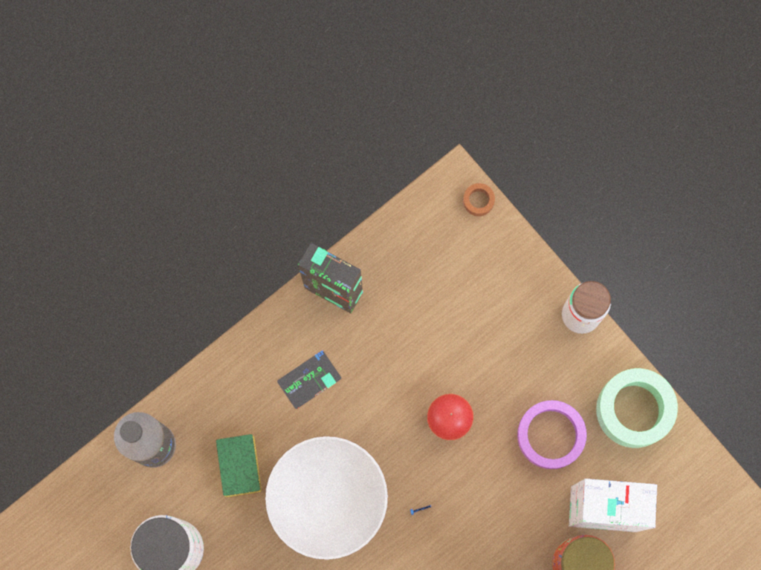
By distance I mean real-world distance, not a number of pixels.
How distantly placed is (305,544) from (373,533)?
0.106 metres

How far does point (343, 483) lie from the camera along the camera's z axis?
235.0 centimetres

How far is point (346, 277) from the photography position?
222.9cm

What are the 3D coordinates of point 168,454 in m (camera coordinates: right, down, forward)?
(-0.317, 0.254, 2.319)

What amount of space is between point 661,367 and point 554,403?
3.419 feet

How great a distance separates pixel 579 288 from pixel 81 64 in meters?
1.615

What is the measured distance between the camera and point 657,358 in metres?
3.339

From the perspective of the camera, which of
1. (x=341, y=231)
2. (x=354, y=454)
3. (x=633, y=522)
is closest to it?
(x=633, y=522)

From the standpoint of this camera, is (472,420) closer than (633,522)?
No

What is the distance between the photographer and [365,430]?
2369 mm

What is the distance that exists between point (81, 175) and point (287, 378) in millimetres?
1224

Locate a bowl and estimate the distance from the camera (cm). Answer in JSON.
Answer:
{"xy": [326, 497], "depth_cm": 234.6}

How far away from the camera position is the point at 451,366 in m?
2.387

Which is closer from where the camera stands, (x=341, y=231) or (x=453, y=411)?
(x=453, y=411)

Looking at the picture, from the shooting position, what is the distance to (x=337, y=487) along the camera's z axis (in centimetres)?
234.8

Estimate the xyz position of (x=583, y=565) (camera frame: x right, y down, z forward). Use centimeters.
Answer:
(29.1, 40.1, 222.0)

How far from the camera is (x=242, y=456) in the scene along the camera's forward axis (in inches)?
91.88

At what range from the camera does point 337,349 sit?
7.851ft
